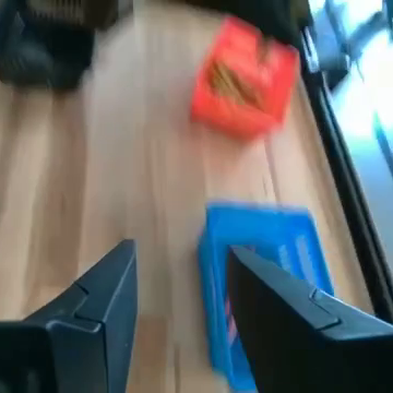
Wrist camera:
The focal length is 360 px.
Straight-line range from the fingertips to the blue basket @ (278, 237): 11.3 inches.
